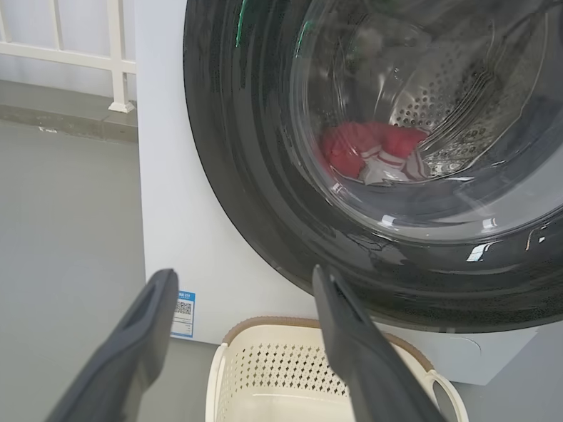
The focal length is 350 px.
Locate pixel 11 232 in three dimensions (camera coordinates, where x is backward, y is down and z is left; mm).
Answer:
(-682, 46, 568)

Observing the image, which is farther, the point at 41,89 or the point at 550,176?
the point at 41,89

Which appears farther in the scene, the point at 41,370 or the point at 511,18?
the point at 41,370

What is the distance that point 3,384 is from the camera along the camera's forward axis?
17.67 inches

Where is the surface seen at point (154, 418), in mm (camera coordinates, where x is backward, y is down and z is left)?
(-459, 286, 174)

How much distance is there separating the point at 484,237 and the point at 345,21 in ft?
0.92

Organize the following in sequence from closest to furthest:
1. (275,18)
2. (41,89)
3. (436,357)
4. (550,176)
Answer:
(275,18)
(550,176)
(436,357)
(41,89)

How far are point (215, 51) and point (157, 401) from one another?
46.3 cm

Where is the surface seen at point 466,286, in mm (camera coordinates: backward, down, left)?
(-400, 85, -205)

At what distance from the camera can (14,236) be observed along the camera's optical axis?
678 mm

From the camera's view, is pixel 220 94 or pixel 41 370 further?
pixel 41 370

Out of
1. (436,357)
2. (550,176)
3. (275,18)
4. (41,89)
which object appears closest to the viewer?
(275,18)

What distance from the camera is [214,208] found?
1.346 ft

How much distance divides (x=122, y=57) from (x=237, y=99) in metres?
0.80

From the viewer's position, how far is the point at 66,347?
514mm

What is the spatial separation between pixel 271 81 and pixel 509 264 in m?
0.32

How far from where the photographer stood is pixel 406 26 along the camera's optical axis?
37.0 cm

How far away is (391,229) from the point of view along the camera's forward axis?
419 mm

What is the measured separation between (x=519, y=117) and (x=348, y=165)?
19.9 cm

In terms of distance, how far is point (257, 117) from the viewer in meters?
0.34

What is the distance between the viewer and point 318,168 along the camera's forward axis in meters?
0.39

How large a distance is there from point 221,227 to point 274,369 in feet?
0.81

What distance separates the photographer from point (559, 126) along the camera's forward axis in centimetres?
37.3
